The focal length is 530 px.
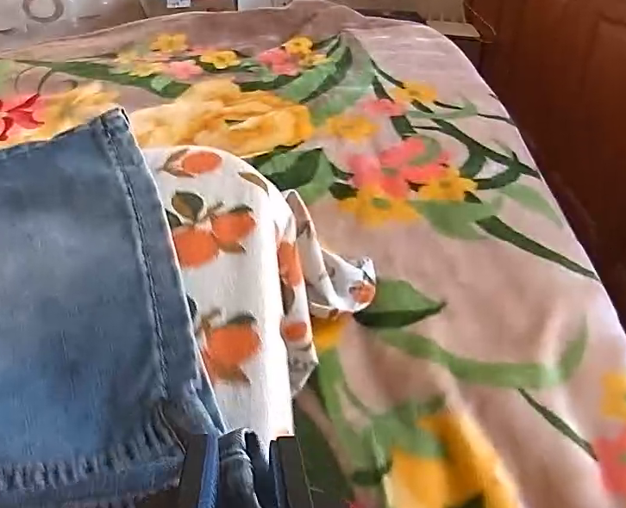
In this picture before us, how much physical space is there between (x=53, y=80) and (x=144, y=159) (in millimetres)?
844

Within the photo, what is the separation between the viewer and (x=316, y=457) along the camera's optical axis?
1.369 feet

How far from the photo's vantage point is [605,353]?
0.510m

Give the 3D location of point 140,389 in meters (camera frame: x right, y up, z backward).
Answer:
(-0.056, -0.044, -0.166)

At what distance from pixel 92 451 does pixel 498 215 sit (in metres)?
0.618

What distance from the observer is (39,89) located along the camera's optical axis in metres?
0.914

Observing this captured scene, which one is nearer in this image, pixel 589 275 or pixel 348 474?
pixel 348 474

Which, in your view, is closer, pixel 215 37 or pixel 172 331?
pixel 172 331

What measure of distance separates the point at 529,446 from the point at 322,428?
0.188 metres

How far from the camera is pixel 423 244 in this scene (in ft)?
2.031

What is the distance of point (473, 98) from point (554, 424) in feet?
2.142

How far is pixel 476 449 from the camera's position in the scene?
42.6cm

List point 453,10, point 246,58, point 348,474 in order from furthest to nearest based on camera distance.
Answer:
point 453,10 > point 246,58 > point 348,474

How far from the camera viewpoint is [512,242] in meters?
0.631

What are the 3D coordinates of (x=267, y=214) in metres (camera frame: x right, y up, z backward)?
(-0.021, 0.018, -0.249)

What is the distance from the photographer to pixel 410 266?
0.588 metres

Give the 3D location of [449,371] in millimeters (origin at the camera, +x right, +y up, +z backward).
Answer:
(129, -107, -484)

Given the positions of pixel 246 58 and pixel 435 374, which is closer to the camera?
pixel 435 374

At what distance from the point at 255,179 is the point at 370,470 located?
0.881ft

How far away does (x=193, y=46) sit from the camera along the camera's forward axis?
102.3 cm

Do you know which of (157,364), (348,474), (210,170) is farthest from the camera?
(348,474)

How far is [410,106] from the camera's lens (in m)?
0.872

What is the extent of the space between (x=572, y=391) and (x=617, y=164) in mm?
892
